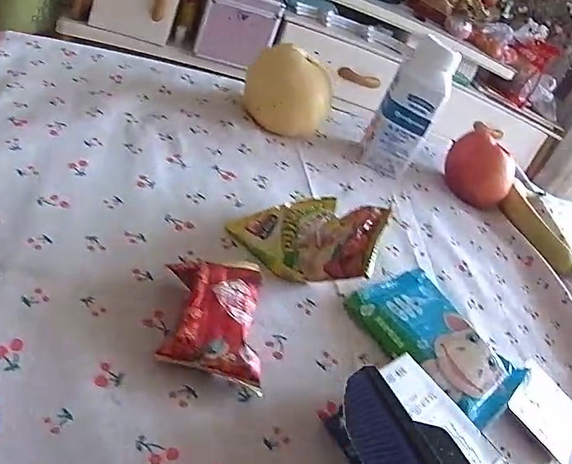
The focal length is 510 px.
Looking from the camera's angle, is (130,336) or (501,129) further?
(501,129)

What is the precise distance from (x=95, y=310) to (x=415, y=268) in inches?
9.47

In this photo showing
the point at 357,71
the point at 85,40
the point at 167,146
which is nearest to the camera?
the point at 167,146

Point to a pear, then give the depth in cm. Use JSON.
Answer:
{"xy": [288, 92], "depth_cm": 42.1}

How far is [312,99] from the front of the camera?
0.428 meters

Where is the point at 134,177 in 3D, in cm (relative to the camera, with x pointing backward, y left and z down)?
(-32.4, 9.9, -3.6)

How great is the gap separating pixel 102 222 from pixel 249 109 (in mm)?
207

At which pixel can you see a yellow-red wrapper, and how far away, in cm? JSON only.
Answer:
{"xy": [309, 234], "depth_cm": 30.1}

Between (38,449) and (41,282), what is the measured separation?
0.298ft

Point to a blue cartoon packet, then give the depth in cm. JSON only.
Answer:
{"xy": [437, 343], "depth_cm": 28.7}

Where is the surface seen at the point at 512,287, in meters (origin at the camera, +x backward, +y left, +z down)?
(-0.423, -0.206, 0.048)

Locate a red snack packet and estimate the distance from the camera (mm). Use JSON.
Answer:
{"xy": [210, 321], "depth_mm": 231}

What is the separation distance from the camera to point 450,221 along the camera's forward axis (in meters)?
0.462

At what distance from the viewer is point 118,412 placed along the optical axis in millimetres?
198

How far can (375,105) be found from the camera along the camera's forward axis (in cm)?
160.0

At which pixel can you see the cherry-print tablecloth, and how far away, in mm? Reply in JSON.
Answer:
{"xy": [43, 281], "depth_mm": 231}

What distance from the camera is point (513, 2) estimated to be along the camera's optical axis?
163.9 centimetres

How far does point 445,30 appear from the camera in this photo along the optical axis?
1.556 m

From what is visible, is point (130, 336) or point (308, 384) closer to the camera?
point (130, 336)

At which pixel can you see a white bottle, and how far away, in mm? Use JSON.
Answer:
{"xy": [408, 106], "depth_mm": 441}

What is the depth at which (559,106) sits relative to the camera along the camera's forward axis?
71.71 inches

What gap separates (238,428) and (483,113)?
1700mm

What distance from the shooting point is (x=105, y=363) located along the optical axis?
0.699ft
